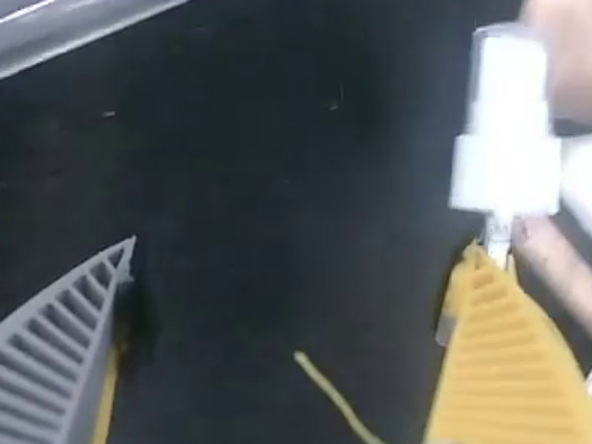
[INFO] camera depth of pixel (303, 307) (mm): 183
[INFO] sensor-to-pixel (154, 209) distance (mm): 179
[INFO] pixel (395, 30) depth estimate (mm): 173
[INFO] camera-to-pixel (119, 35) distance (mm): 172
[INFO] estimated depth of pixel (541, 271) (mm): 181
